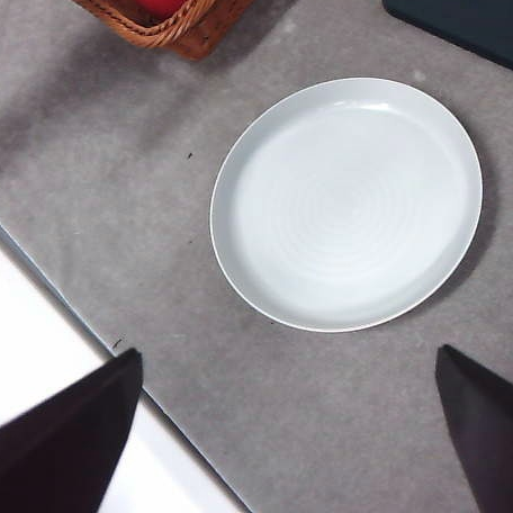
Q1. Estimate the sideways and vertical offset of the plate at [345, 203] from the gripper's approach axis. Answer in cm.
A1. Move 3.9 centimeters right and 3.1 centimeters down.

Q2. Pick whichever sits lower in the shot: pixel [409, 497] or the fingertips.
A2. Pixel [409, 497] is lower in the shot.

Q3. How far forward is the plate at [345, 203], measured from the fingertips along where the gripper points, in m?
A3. Approximately 0.236 meters.

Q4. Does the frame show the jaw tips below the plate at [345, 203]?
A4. Yes.

